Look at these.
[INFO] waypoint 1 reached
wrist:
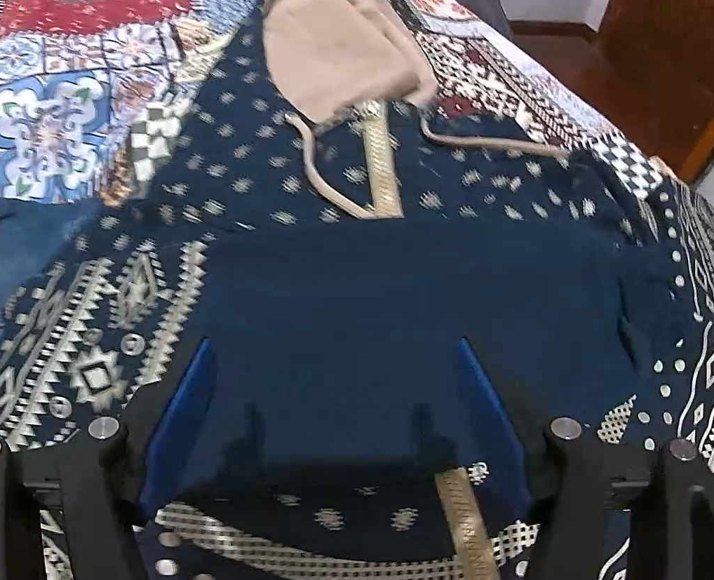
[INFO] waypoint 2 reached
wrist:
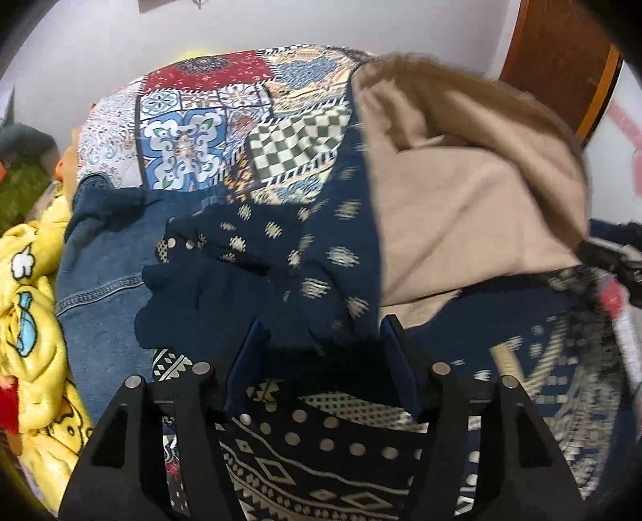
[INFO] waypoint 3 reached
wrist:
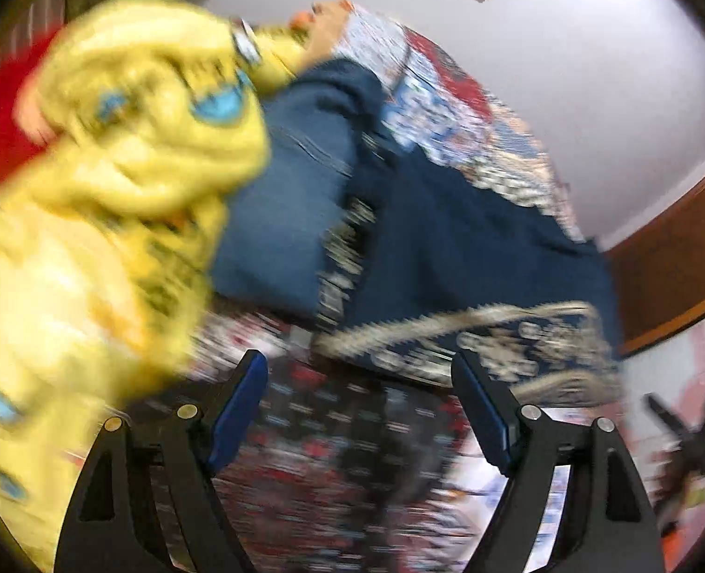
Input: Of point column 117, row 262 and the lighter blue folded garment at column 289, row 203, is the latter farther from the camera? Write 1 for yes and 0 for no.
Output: 1
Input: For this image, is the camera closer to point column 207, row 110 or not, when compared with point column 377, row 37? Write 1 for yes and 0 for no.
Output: 1
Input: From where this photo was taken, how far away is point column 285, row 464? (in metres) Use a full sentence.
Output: Looking through the camera, point column 285, row 464 is about 0.141 m away.
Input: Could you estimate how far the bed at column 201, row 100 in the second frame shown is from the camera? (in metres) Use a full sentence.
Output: Seen from the camera, the bed at column 201, row 100 in the second frame shown lies at a depth of 0.284 m.
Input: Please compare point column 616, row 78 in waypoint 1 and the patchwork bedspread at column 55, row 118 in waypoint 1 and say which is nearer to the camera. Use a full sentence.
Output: In the comparison between point column 616, row 78 in waypoint 1 and the patchwork bedspread at column 55, row 118 in waypoint 1, the closer to the camera is the patchwork bedspread at column 55, row 118 in waypoint 1.
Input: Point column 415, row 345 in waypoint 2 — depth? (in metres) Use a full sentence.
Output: The distance from the camera to point column 415, row 345 in waypoint 2 is 0.083 m.
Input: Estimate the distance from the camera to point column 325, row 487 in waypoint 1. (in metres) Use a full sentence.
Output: Point column 325, row 487 in waypoint 1 appears at a camera distance of 0.180 m.
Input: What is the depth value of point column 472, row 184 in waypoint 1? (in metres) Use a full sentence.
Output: Looking through the camera, point column 472, row 184 in waypoint 1 is about 0.246 m away.
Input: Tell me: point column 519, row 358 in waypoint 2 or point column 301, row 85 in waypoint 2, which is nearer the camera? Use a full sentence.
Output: In the depth comparison of point column 519, row 358 in waypoint 2 and point column 301, row 85 in waypoint 2, the closer one is point column 519, row 358 in waypoint 2.
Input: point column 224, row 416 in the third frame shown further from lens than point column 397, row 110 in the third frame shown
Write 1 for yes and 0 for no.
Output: 0
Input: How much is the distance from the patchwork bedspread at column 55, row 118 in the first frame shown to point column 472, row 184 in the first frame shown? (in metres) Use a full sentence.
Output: The patchwork bedspread at column 55, row 118 in the first frame shown and point column 472, row 184 in the first frame shown are 0.370 m apart.
